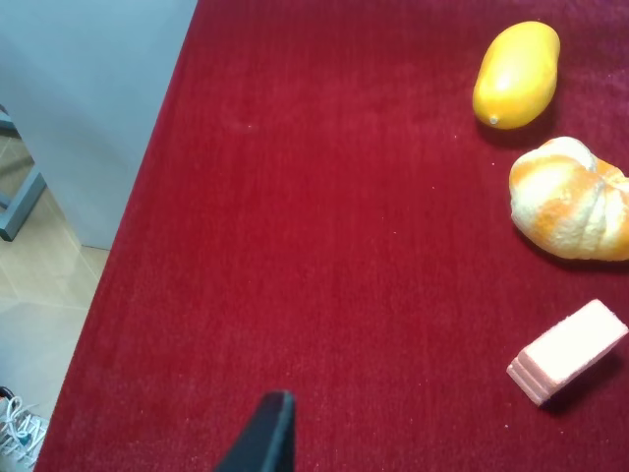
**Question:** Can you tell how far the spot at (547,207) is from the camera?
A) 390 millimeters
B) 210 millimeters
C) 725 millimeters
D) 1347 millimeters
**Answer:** A

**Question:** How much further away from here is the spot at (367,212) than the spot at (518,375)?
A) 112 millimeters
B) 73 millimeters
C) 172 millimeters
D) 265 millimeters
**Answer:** B

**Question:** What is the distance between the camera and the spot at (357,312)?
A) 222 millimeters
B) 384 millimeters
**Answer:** B

